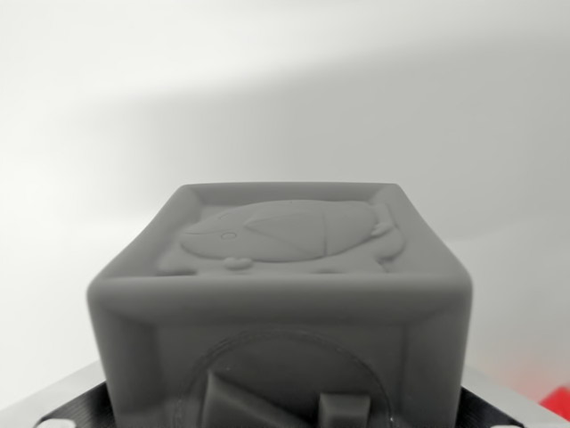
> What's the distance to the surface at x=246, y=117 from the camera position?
17.2 centimeters
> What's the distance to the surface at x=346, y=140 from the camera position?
17.4 centimeters
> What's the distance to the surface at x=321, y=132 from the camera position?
17.4 centimeters
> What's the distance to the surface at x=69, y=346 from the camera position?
20.1 centimeters
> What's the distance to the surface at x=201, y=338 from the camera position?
7.5 centimeters
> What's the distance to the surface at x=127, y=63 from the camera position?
16.7 centimeters
